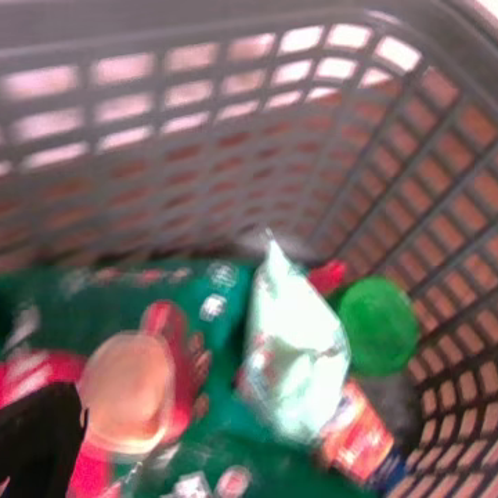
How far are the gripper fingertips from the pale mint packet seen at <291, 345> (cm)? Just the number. 16.6
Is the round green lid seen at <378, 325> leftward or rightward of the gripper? right
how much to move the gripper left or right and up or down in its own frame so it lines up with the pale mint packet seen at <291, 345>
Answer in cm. left: 0.5, down: 9.1
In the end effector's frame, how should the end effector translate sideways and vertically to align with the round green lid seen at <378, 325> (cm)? right: 5.3, down: 10.9
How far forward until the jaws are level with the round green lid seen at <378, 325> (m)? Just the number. 0.181
